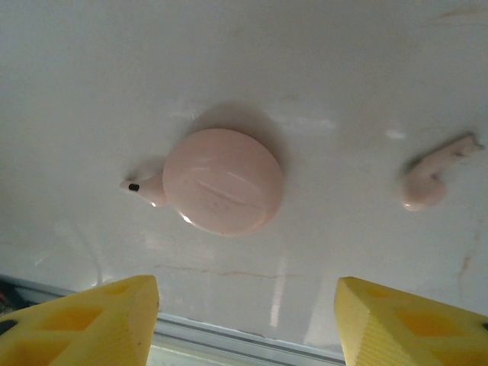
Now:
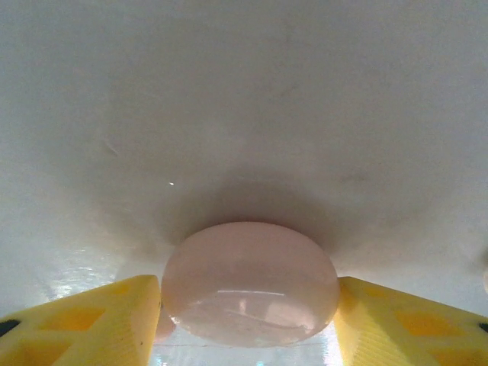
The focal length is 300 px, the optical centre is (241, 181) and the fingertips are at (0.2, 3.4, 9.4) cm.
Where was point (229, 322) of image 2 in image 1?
[200, 196]
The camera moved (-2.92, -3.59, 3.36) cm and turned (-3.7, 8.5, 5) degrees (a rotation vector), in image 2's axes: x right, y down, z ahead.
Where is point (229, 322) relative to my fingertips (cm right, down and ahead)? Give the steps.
Same point in image 1: (200, 196)
Lens distortion: small
With the camera's turn undone = (200, 196) rotated by (3.7, -8.5, -5) degrees = (154, 182)
Parallax in y = 182 - 322 = -140 px
Pixels from centre = 182 - 181 = 1 px
Depth = (focal length * move down - pixels from centre * move ahead) / parallax = (300 * (-3.59) - 1 * 3.36) / (-140) = (-1077 - 3.36) / (-140) = -1080.36 / (-140) = 7.7 cm
Right of the camera = (x - centre x) * depth / focal length = (229 - 241) * 7.7 / 300 = -0.3 cm
Down from the camera = (y - centre y) * depth / focal length = (322 - 181) * 7.7 / 300 = 3.6 cm
From the fingertips = (right, down, depth) - fingertips = (-0.3, 3.6, 7.7) - (0.2, 3.4, 9.4) = (-0.5, 0.2, -1.7) cm
Between the fingers? yes
